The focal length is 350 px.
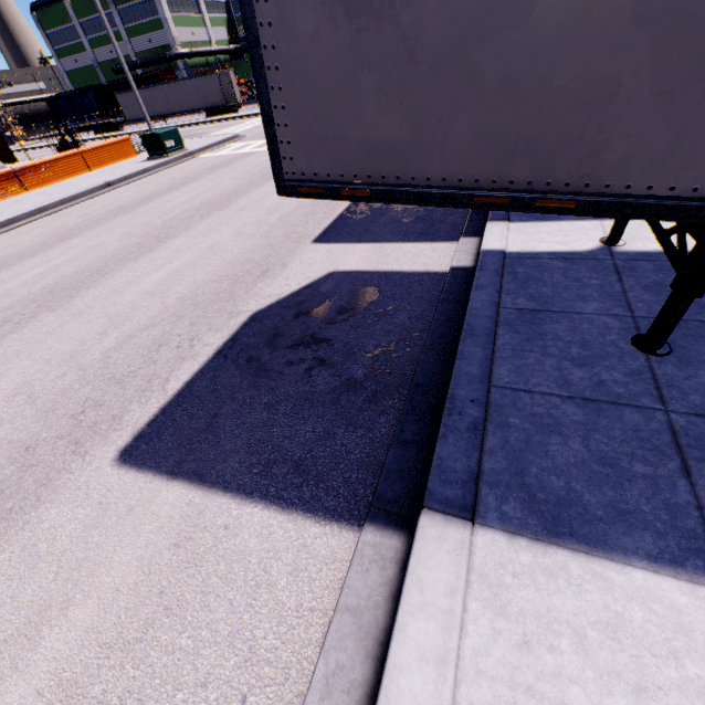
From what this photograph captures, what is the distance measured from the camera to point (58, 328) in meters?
5.79

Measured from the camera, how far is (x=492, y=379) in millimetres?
3168

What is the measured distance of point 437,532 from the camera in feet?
7.30

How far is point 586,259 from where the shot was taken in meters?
4.49

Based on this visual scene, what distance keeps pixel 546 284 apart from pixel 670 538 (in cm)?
290

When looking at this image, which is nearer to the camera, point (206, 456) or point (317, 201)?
point (206, 456)

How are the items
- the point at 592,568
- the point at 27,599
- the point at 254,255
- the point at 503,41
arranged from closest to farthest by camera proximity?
the point at 592,568 → the point at 503,41 → the point at 27,599 → the point at 254,255

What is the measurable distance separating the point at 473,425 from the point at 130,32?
73.4m

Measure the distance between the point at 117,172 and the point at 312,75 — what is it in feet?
60.7

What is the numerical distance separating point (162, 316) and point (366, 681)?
17.4 ft

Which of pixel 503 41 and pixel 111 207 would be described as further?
pixel 111 207

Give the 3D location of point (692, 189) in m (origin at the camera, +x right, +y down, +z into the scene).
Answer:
(2.15, -1.03, 2.23)

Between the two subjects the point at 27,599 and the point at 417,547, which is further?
the point at 27,599

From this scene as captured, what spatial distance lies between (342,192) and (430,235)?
148 inches

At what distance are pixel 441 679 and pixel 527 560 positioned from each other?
0.77 metres

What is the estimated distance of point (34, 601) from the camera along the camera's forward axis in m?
2.55

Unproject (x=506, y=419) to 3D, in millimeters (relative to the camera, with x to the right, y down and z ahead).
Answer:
(1231, 533, 2822)

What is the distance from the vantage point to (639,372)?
2978mm

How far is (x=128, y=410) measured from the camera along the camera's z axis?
13.1ft

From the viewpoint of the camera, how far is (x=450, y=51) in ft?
7.28

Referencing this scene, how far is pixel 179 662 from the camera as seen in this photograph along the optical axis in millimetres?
2149

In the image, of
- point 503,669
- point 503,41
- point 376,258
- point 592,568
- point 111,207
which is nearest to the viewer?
point 503,669

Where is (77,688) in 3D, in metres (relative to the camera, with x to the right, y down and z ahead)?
(-1.65, 2.02, 2.12)
